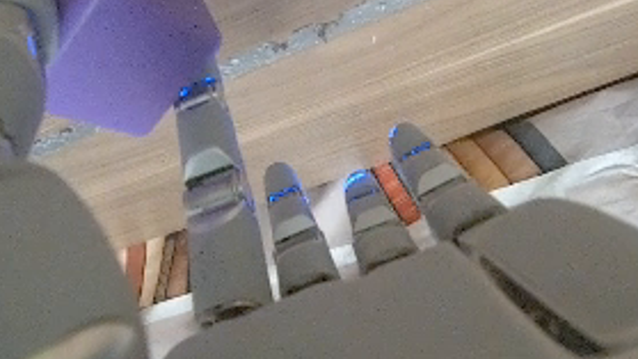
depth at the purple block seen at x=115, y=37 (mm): 127
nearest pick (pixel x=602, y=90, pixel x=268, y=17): pixel x=268, y=17
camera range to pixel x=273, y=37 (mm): 263
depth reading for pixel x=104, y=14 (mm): 120
